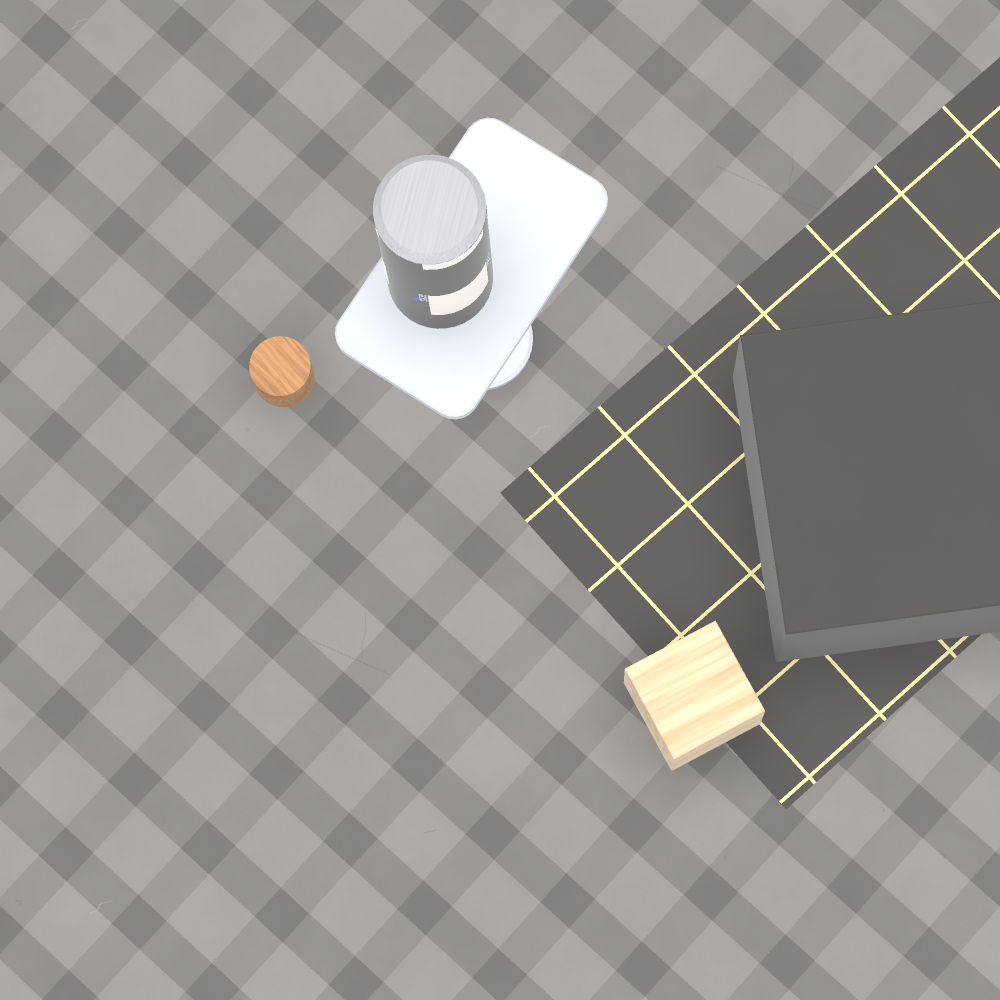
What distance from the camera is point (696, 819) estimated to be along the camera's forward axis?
1.88 m

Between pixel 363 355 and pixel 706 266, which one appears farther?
pixel 706 266

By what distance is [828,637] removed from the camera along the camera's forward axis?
182.7 cm

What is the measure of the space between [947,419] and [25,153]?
53.6 cm

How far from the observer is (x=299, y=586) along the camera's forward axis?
190.6 cm

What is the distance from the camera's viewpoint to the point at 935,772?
6.164 feet

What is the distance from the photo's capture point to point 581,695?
189.1cm

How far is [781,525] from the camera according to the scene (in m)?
1.81

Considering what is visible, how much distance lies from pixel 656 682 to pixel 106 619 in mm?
304

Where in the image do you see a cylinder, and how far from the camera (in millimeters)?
(281, 371), 1901 millimeters

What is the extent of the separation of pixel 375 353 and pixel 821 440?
0.779ft

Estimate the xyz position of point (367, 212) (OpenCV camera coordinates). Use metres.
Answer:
(-0.073, -0.159, 1.946)

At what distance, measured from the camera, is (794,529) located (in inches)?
71.12

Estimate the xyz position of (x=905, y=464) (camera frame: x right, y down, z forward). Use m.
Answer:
(0.209, -0.018, 1.812)

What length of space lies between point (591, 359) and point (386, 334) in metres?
0.19

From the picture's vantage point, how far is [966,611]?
70.96 inches

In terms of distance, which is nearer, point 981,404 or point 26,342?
point 981,404
